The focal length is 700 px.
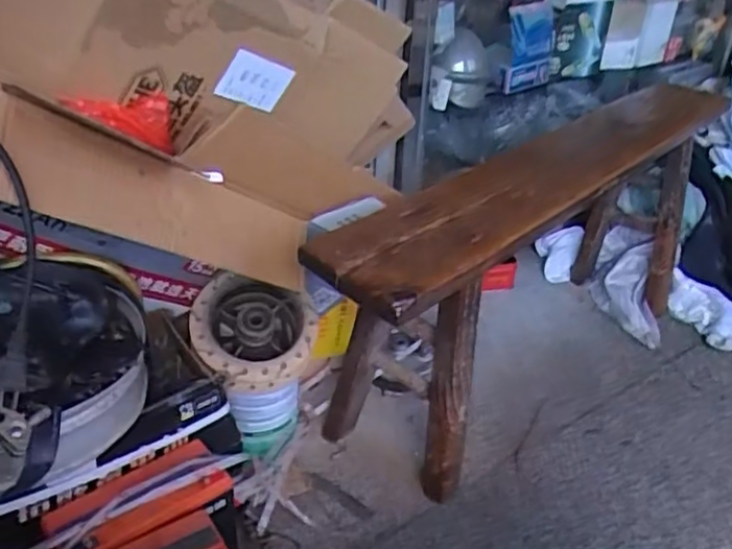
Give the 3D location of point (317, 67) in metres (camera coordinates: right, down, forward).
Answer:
(-0.059, -0.255, 0.859)

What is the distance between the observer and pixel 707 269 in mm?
1312

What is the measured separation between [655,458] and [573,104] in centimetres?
85.9

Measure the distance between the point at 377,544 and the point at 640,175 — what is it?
0.845 m

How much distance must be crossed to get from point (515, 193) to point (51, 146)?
53.8cm

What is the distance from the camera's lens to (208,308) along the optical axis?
924mm

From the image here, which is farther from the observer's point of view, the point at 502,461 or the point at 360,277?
the point at 502,461

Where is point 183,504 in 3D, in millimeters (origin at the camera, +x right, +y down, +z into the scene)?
(-189, 238, 726)

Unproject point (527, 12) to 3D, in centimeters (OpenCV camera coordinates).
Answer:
(28.7, -46.6, 123.0)

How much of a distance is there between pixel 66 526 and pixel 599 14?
1176 mm

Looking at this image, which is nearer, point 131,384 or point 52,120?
point 52,120

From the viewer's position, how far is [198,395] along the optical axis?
0.807 metres

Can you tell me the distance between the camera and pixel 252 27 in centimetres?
73.8

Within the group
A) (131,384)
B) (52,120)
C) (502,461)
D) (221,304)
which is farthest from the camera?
(502,461)

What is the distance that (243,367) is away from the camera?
0.856 m

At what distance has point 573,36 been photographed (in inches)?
49.50

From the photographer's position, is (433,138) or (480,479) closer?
(480,479)

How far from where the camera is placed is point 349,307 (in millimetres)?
1122

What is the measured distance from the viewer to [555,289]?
1.436 m

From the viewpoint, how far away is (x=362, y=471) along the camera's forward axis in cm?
98.9

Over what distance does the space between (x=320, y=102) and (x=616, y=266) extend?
0.757m

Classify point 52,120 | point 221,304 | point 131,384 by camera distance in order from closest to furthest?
point 52,120
point 131,384
point 221,304

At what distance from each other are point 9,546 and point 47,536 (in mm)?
53
